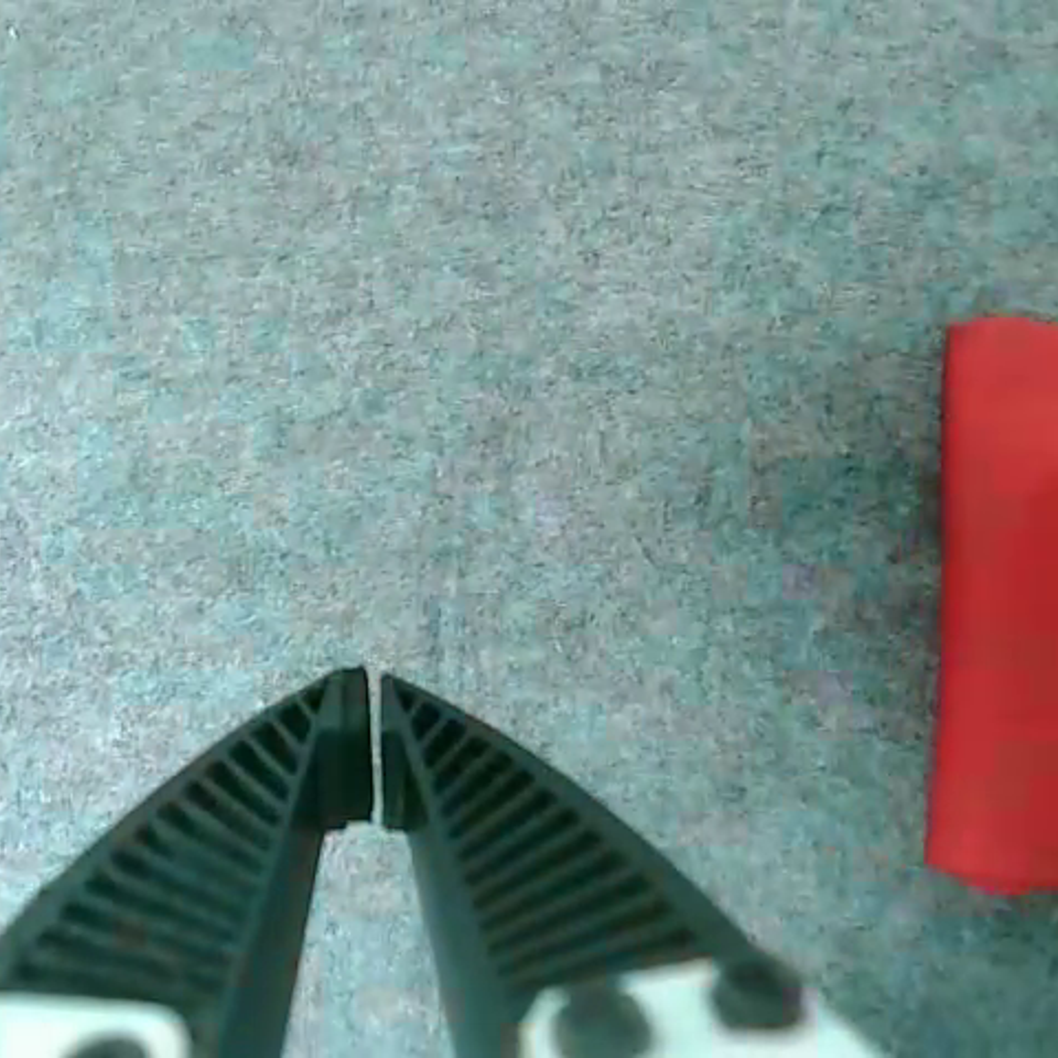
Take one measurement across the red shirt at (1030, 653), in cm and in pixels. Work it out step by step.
Real size ≈ 15.0 cm
Edges: (1030, 320), (1030, 891)
Size in the image = 891 - 320 = 571 px
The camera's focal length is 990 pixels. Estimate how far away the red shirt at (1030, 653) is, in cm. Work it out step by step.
Depth = focal length * real size / size in the image = 990 * 15.0 / 571 = 26.0 cm
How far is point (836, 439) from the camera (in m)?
0.29
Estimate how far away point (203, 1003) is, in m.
0.08
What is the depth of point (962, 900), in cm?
26.6
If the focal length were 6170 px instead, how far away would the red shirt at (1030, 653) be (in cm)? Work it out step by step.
Depth = focal length * real size / size in the image = 6170 * 15.0 / 571 = 162.1 cm
